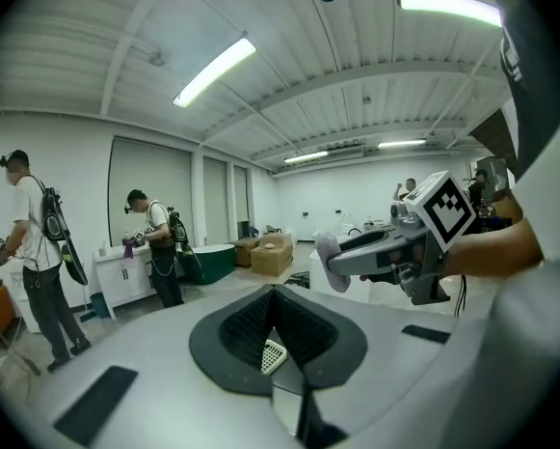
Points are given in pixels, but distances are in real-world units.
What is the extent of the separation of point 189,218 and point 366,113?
161.14 inches

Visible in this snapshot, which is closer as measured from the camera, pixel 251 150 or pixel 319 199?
pixel 251 150

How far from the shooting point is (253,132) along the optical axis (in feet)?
9.025

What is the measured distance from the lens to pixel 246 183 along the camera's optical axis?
14.013 ft

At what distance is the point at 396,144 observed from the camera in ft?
8.359

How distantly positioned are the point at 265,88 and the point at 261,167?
3121 millimetres

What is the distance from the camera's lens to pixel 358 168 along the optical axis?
3934 mm

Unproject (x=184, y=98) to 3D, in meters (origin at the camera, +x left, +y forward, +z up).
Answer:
(1.080, 1.117, 1.440)

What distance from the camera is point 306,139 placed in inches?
126.47

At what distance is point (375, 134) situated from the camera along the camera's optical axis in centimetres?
255.3

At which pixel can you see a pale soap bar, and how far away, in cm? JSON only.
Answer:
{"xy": [328, 261], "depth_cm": 18.4}

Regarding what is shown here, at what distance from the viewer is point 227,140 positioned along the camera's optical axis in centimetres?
291.7

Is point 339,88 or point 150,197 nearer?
point 339,88

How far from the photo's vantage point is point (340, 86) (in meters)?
1.339

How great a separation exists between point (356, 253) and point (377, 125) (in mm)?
3759

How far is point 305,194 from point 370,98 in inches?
133.04

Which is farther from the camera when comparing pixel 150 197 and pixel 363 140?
pixel 363 140

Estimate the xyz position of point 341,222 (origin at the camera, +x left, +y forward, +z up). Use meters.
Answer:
(-1.970, 4.492, 0.048)
